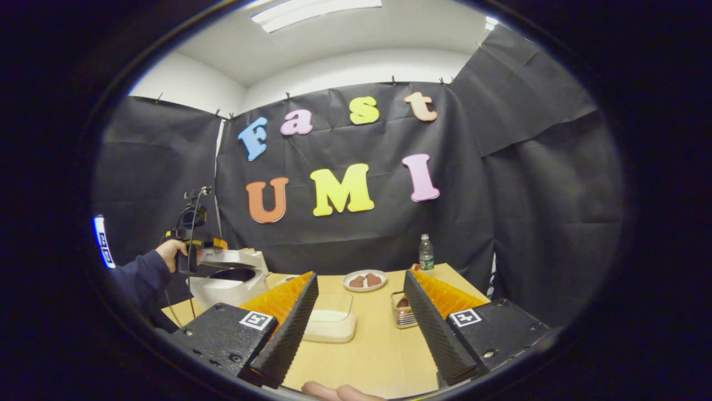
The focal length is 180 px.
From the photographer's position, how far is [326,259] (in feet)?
3.31

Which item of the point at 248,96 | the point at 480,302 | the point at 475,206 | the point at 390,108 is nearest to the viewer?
the point at 480,302

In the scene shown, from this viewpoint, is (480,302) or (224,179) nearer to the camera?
(480,302)

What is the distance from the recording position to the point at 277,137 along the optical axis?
108.8cm

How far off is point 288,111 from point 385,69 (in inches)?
43.59

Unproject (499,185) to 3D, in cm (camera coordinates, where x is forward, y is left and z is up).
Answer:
(77.5, -80.9, 12.3)

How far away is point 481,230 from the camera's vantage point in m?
0.89

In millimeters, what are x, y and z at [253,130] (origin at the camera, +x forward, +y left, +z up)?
(1082, 772, 632)

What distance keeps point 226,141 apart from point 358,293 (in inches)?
57.23

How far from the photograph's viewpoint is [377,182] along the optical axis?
102.6cm

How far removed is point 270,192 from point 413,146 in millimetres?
941

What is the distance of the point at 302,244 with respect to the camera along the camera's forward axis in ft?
3.36

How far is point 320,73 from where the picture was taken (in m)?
1.29

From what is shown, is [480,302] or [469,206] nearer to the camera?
[480,302]

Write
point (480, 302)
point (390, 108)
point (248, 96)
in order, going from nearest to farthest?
point (480, 302)
point (390, 108)
point (248, 96)

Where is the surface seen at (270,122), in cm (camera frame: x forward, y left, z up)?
(109.8, 64.1, 69.2)

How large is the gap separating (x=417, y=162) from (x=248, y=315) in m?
1.06

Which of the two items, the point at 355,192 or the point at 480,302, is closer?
the point at 480,302

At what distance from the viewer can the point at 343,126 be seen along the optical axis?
106.6 cm

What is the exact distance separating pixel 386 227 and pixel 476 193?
0.60 meters

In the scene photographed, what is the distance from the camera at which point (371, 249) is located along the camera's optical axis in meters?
0.98

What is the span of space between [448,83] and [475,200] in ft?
3.46

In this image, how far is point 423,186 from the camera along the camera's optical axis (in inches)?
37.88
